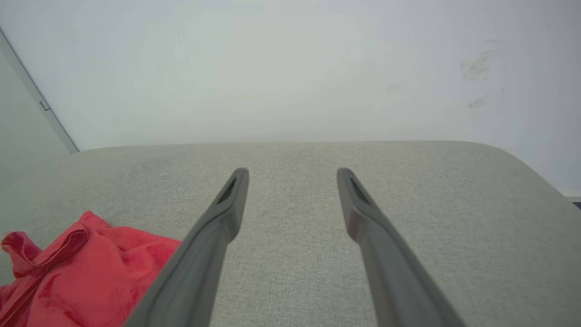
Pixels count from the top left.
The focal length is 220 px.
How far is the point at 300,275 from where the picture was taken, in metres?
0.225 metres.

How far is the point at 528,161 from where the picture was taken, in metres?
0.593 metres.

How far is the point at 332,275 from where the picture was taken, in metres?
0.223 metres.

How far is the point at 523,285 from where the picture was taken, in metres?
0.195 metres.

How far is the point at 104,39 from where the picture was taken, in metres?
0.636 metres.

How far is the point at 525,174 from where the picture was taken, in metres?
0.344 metres.

